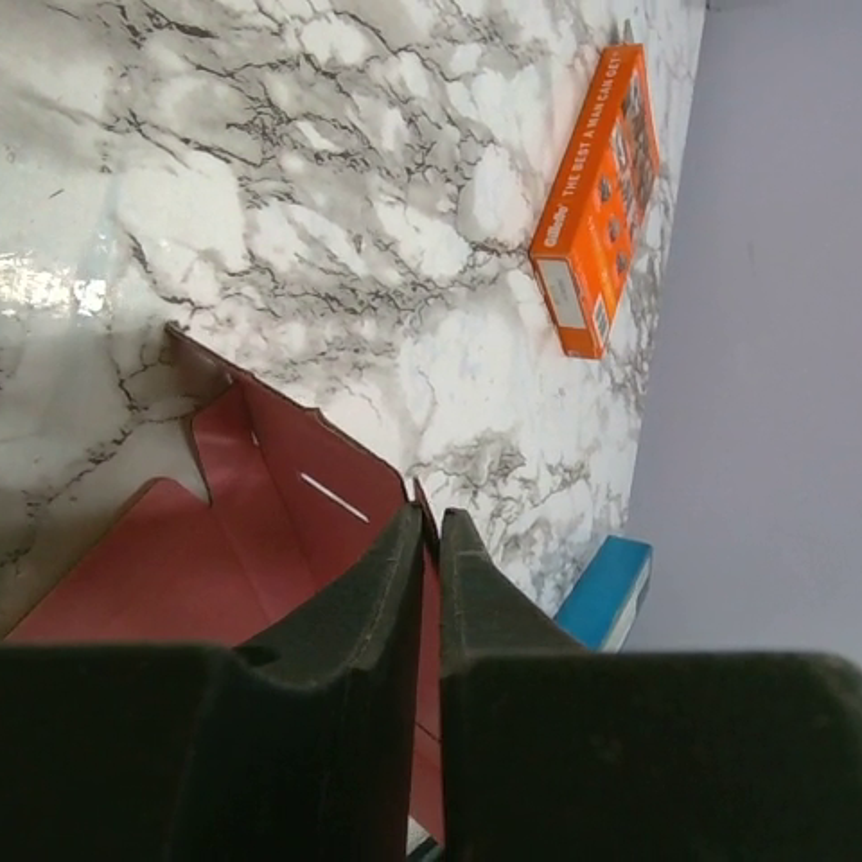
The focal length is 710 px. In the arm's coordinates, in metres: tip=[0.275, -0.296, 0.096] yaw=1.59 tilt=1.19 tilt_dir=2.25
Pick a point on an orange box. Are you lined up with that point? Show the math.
Orange box: pixel (584, 246)
Spot straight below the gripper: (157, 473)
Error right in the image ≈ 0.271 m
Error up in the image ≈ 0.057 m
Image right, in the arm's axes = (cos(yaw), sin(yaw)) = (cos(1.59), sin(1.59)) = (-0.019, 1.000)
Image up, in the arm's axes = (-sin(yaw), cos(yaw)) = (-1.000, -0.019)
Move = error right × image right + error up × image up = 0.271 × (-0.019, 1.000) + 0.057 × (-1.000, -0.019) = (-0.062, 0.270) m
Goal = tip + move = (0.275, -0.296) + (-0.062, 0.270) = (0.213, -0.026) m
Distance to move = √((-0.062)² + 0.270²) = 0.277 m
Lined up (within 0.02 m)? 0.277 ≥ 0.02, so no
